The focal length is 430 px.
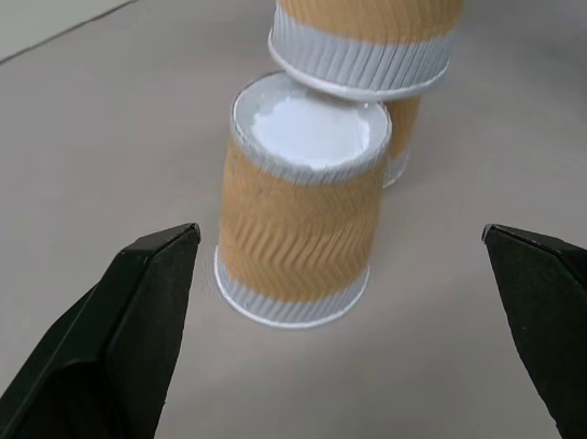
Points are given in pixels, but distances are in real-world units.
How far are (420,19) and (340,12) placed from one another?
0.025 m

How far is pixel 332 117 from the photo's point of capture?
13.5 cm

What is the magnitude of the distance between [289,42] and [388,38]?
3.2 centimetres

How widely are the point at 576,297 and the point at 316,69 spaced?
0.324ft

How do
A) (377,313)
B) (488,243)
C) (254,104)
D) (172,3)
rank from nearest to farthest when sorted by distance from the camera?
1. (488,243)
2. (254,104)
3. (377,313)
4. (172,3)

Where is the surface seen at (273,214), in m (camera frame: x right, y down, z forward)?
(-0.006, -0.002, 0.138)

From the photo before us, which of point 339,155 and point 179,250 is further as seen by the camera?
point 339,155

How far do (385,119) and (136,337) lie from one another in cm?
10.1

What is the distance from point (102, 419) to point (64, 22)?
36.3 cm

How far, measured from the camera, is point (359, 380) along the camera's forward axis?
6.73 inches

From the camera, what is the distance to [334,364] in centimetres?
17.6

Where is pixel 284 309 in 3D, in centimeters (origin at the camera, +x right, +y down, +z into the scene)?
(-0.3, 3.6, 17.2)

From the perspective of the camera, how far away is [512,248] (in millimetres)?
90

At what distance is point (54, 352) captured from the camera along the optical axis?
2.37 inches

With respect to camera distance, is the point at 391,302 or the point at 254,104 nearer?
the point at 254,104

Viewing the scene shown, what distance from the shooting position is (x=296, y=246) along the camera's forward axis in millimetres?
145

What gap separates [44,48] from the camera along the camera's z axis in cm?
31.4

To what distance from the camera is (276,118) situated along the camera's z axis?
5.28 inches

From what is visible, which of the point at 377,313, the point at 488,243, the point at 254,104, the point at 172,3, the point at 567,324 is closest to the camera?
the point at 567,324

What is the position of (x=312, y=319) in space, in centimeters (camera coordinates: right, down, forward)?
(0.8, 4.2, 17.8)

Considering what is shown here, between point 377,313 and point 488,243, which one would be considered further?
point 377,313

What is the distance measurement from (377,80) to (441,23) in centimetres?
2.6

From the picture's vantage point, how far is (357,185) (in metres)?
0.132
